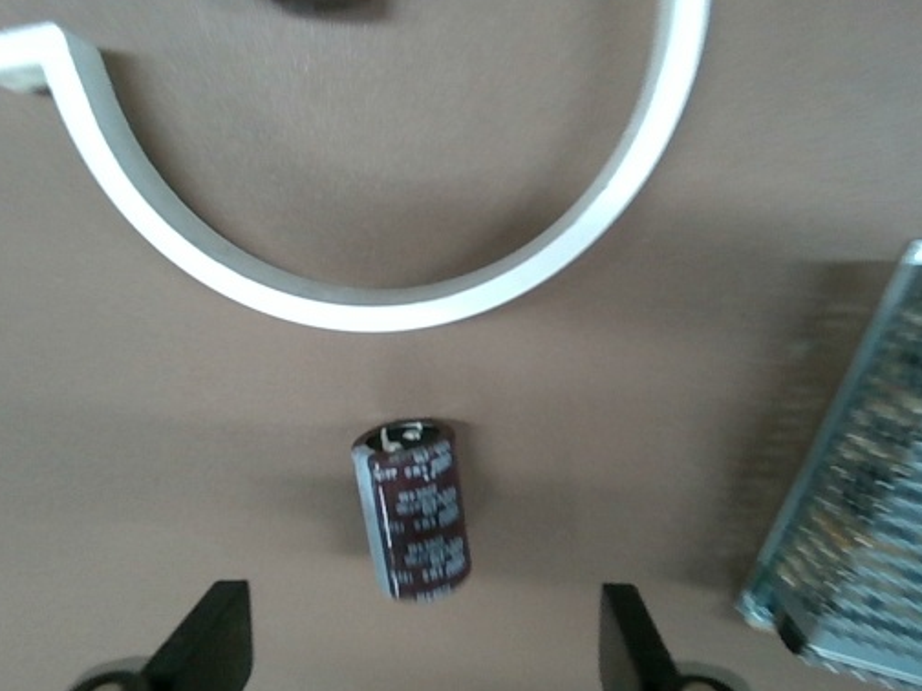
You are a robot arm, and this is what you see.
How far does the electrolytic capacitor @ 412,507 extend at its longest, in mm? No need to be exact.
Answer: Roughly 53 millimeters.
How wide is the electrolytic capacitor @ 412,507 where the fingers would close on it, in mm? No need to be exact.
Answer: Probably around 28 millimeters.
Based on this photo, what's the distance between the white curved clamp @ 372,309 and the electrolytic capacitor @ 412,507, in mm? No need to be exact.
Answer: Best guess: 57 millimeters.
